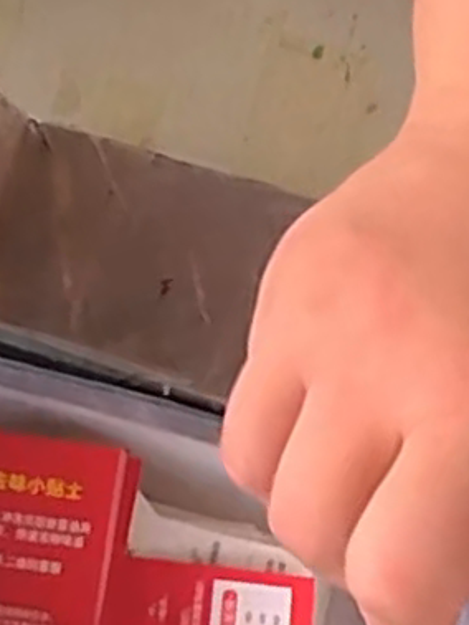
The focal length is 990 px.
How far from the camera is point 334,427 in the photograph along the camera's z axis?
0.206 meters

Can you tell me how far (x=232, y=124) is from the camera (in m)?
0.370

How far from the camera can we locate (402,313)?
0.660 ft

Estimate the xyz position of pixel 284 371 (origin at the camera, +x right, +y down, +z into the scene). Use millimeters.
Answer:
(11, 12, 216)

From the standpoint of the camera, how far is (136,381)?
273 mm

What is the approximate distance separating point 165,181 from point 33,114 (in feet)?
0.184

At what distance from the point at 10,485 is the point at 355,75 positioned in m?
0.209

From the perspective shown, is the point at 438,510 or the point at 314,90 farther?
the point at 314,90

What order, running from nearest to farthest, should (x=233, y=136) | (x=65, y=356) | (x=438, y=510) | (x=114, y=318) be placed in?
(x=438, y=510) → (x=65, y=356) → (x=114, y=318) → (x=233, y=136)

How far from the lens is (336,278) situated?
21.3 cm

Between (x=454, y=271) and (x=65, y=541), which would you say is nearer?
(x=454, y=271)

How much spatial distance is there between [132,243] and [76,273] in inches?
0.89

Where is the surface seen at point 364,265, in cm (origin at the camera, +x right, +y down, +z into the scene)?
(2.7, -1.0, 21.1)

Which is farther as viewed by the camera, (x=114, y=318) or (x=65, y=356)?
(x=114, y=318)

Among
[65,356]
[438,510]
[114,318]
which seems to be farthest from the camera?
[114,318]

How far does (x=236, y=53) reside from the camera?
38.6 centimetres

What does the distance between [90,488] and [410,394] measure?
118mm

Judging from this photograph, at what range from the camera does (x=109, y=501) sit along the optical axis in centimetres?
28.1

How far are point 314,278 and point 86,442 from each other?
0.332ft

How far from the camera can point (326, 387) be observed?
0.207m

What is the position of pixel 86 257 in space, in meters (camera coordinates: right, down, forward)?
(-0.051, -0.019, 0.341)

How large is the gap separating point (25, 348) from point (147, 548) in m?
0.067

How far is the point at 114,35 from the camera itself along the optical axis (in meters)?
0.378
